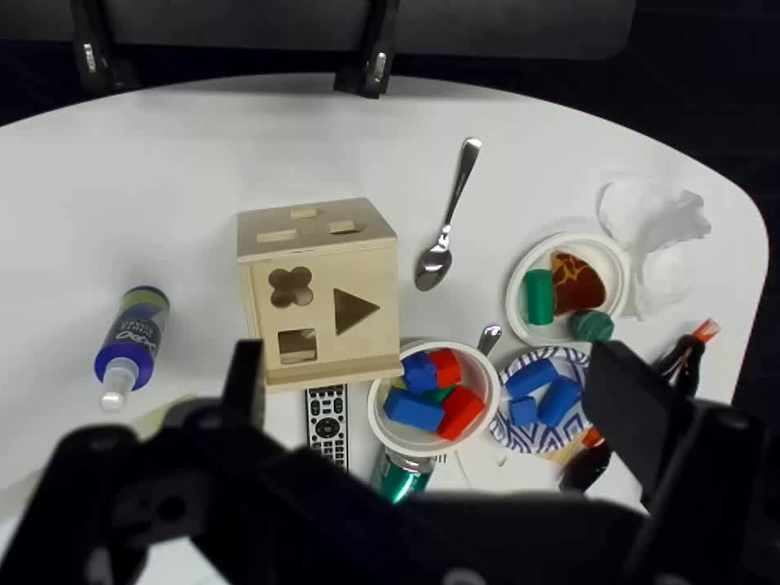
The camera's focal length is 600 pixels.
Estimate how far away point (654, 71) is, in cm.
137.9
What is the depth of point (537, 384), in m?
0.73
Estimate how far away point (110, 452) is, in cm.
10.4
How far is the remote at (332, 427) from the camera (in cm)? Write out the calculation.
Actual size ≈ 5.0 cm
Edge pixels: (307, 428), (347, 427)
Size in the image = √((347 - 307)² + (428 - 427)²) = 40 px
Depth = focal length × actual size / size in the image = 600 × 5.0 / 40 = 75.0 cm
